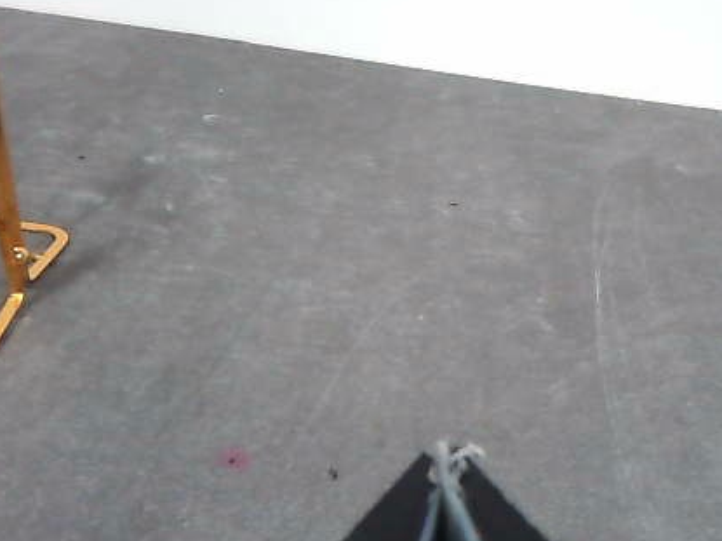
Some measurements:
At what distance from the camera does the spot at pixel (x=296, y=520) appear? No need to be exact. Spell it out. twenty-seven centimetres
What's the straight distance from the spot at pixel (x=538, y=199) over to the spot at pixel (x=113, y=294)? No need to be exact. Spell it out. twenty-eight centimetres
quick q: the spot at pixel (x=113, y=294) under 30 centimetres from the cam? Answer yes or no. no
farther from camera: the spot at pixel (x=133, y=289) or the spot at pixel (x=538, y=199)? the spot at pixel (x=538, y=199)
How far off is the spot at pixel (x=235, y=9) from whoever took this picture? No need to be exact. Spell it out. seventy-three centimetres
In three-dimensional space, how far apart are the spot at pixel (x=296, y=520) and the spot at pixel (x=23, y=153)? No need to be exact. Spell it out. thirty-two centimetres
